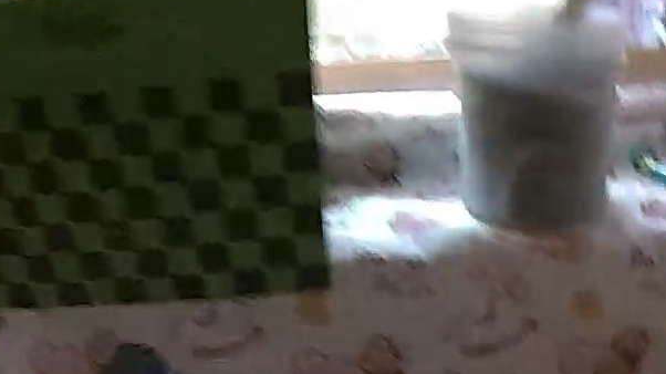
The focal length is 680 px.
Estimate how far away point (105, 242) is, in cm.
25.0
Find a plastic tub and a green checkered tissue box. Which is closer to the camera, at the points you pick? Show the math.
Plastic tub: pixel (534, 79), depth ~ 30.7 cm
Green checkered tissue box: pixel (123, 144), depth ~ 24.0 cm
Comparison: 24.0 < 30.7
Closer to the camera: green checkered tissue box
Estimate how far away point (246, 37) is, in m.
0.24
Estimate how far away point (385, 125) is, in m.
0.40
